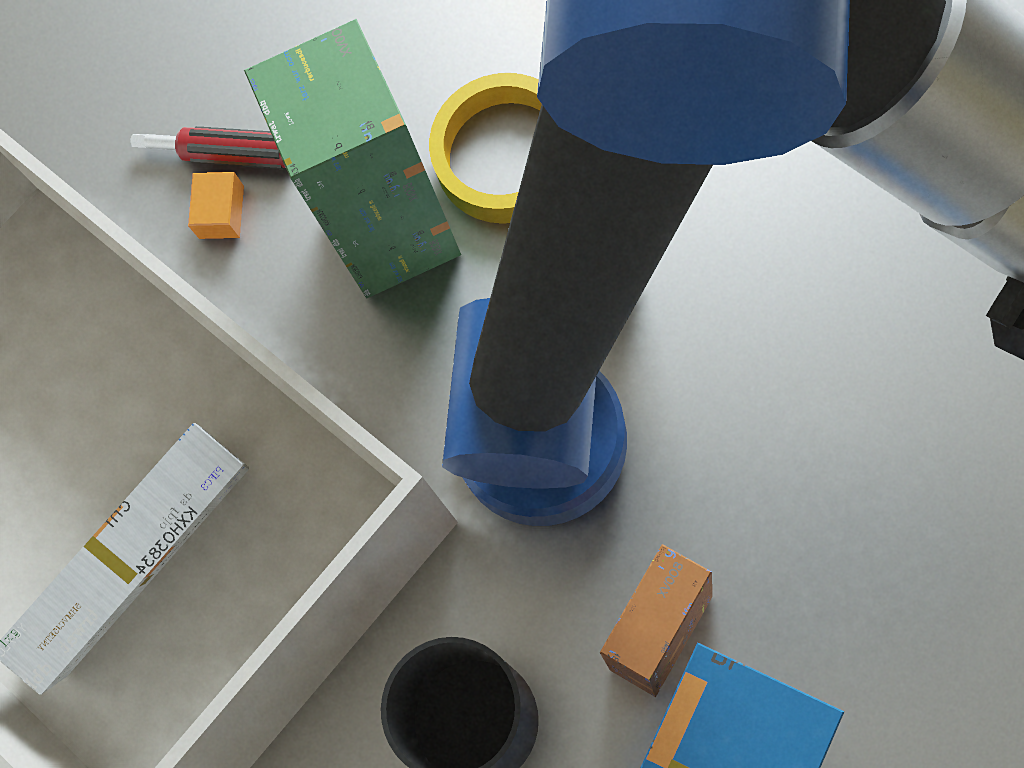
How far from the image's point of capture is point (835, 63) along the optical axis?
37.8 cm

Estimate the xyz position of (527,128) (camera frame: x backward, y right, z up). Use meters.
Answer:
(-1.003, 0.010, 0.167)

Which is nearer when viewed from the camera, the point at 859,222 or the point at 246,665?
the point at 246,665

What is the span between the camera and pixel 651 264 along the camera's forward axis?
0.573 m

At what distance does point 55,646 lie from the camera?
84.7 cm

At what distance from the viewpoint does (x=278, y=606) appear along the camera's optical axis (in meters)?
0.929

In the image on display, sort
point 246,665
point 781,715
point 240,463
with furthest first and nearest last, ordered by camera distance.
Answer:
1. point 240,463
2. point 246,665
3. point 781,715

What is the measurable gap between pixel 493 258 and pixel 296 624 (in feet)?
0.947

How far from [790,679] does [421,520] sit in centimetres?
23.1

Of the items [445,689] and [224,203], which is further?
[224,203]

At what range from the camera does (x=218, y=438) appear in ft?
3.165

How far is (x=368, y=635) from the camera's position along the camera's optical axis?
36.20 inches

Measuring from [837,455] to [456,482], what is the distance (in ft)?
0.755

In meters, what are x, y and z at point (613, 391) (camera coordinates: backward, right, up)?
(-0.911, 0.060, -0.004)

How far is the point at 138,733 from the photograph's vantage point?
3.008ft

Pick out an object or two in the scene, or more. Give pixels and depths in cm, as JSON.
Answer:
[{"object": "block", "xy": [216, 205], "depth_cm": 98.9}]

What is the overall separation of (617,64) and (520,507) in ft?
1.751

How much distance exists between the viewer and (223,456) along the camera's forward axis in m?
0.867
